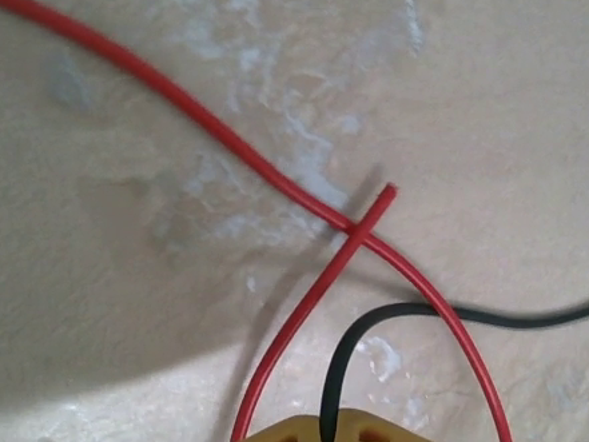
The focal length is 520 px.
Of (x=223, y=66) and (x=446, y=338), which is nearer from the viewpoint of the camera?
(x=223, y=66)

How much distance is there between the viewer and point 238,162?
0.10m

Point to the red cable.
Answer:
[152, 82]

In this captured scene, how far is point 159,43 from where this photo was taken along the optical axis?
0.10m

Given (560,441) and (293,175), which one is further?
(560,441)

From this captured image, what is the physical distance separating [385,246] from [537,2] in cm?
7.0

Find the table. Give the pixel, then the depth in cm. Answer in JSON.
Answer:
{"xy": [31, 275], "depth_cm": 9.6}

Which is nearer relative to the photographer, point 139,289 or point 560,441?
point 139,289

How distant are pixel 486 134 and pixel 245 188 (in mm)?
62

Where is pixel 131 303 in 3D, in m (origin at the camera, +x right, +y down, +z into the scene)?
(-0.032, 0.016, 0.103)

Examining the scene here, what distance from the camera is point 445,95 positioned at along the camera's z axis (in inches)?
4.72

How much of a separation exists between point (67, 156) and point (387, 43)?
0.223 ft

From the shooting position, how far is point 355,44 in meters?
0.11

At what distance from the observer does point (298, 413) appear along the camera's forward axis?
0.402 feet

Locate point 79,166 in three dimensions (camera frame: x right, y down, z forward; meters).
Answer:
(-0.038, -0.010, 0.095)

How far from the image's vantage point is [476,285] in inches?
5.31

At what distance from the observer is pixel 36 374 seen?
9.9 centimetres

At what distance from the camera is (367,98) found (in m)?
0.11

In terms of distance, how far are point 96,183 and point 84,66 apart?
0.02 meters
